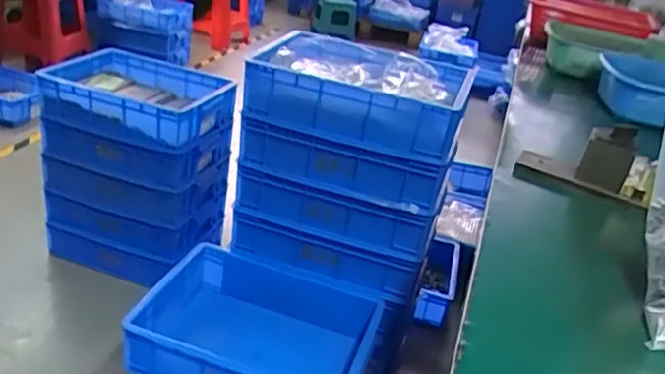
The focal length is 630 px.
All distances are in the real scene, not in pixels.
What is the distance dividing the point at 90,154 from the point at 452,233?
3.351 ft

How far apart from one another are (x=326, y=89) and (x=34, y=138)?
143.2cm

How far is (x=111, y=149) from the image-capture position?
1.466 metres

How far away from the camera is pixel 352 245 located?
1222mm

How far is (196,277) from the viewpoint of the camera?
50.91 inches

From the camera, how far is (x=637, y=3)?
1.687m

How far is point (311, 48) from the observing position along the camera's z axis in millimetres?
1329

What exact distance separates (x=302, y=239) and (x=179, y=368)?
339mm

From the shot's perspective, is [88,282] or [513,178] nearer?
[513,178]

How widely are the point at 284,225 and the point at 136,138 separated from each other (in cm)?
45.4

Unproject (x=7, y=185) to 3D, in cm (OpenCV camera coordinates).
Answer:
(-108.2, -0.5, 208.8)

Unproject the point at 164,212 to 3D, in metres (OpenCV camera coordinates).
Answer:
(-0.409, 0.061, 1.529)

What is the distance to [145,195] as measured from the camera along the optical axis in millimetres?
1505

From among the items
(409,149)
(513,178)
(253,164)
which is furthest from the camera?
(253,164)

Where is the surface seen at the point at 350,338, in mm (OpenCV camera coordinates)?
(36, 301, 1251)

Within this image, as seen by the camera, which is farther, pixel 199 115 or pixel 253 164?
pixel 199 115

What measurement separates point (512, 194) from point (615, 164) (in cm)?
12.5

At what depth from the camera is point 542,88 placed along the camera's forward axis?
46.49 inches

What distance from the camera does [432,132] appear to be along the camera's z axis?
1.070m

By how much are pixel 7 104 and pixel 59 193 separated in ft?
2.845

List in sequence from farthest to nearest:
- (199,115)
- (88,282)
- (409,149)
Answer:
(88,282) > (199,115) > (409,149)

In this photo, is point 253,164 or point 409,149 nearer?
point 409,149

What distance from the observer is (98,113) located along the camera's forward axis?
1444mm
